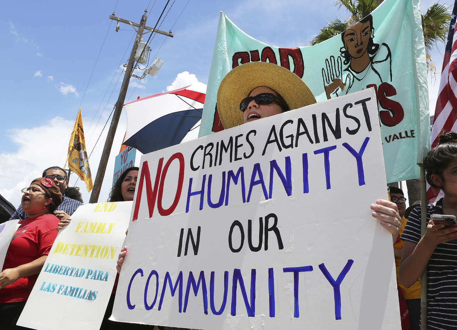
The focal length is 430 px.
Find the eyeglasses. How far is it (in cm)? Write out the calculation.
Pixel: (260, 100)
Opposite edges: (239, 103), (277, 98)
Apparent span = √((277 - 239)² + (103 - 98)²) = 38 px
Physical span ≈ 14.5 cm
Depth = focal length × physical span / apparent span = 430 × 14.5 / 38 = 164.1 cm
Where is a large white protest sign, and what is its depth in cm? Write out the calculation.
Pixel: (264, 226)
Opposite edges: (120, 274), (385, 187)
Apparent span = √((385 - 120)² + (274 - 187)²) = 279 px
Physical span ≈ 80.7 cm
Depth = focal length × physical span / apparent span = 430 × 80.7 / 279 = 124.4 cm
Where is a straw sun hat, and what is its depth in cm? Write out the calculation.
Pixel: (254, 80)
Opposite edges: (217, 96), (303, 81)
Apparent span = √((303 - 217)² + (96 - 81)²) = 87 px
Physical span ≈ 33.8 cm
Depth = focal length × physical span / apparent span = 430 × 33.8 / 87 = 167.1 cm
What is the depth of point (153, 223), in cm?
147.3
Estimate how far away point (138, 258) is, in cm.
144.9
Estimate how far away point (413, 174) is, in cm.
180.7
